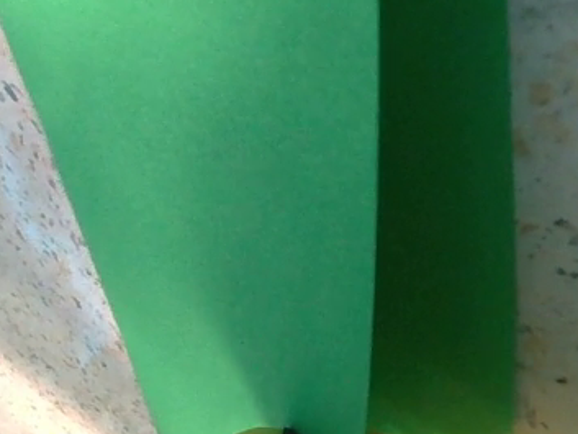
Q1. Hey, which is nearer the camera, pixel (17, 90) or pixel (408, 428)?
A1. pixel (408, 428)

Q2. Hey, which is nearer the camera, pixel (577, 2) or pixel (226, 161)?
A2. pixel (577, 2)

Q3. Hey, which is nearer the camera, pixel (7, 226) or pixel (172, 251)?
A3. pixel (172, 251)

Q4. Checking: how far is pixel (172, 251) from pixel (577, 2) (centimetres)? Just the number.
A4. 7.6

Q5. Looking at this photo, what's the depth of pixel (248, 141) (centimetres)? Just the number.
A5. 8.1

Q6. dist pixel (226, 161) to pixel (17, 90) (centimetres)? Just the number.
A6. 7.1

